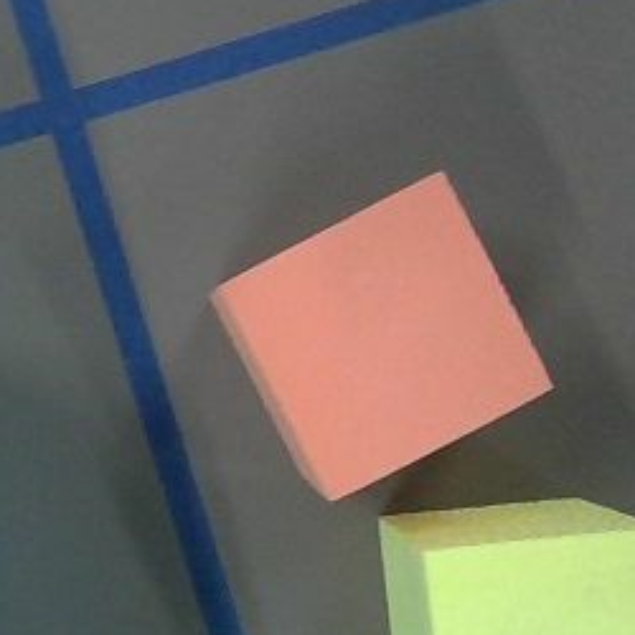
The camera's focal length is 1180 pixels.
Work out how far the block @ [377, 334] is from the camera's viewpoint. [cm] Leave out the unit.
29

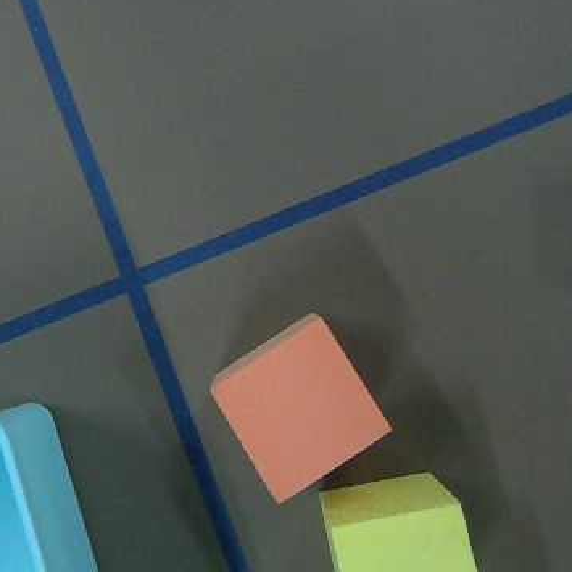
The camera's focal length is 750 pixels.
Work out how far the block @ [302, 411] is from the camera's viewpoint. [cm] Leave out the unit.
35

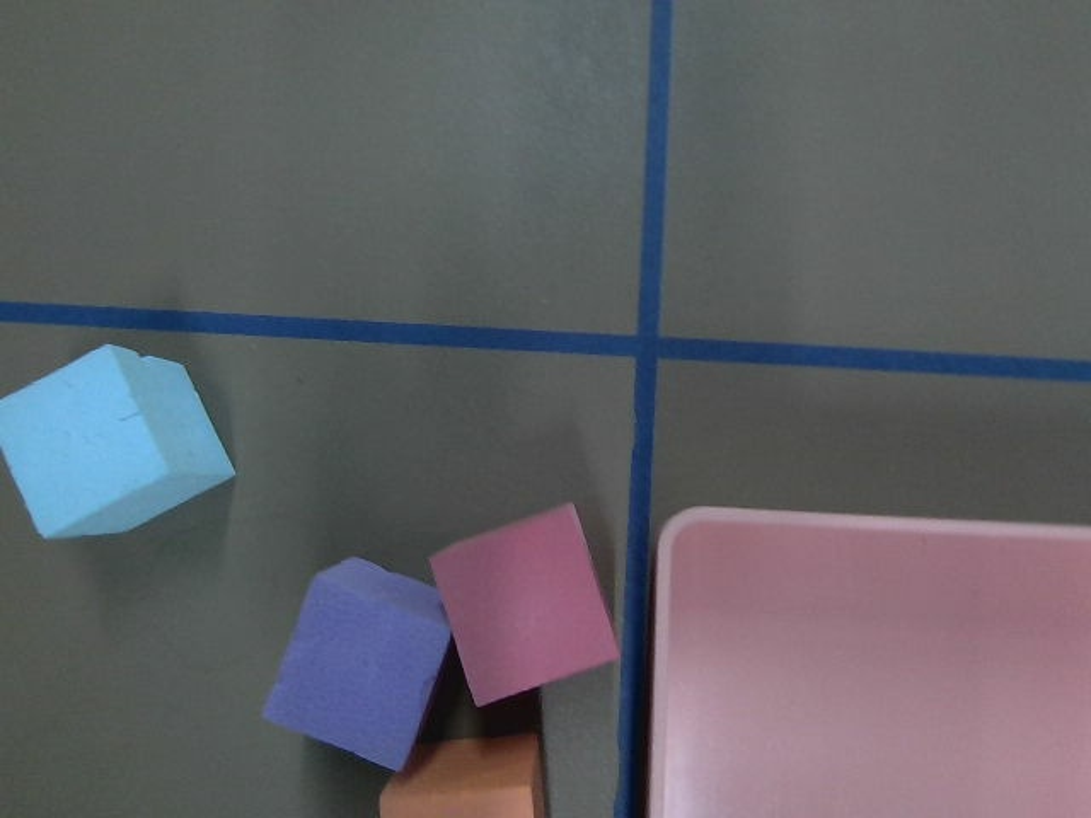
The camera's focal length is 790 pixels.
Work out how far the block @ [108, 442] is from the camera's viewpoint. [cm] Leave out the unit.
32

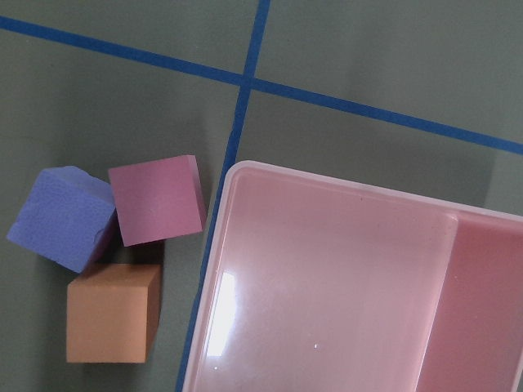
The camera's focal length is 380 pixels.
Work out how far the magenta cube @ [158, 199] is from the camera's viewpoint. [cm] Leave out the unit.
28

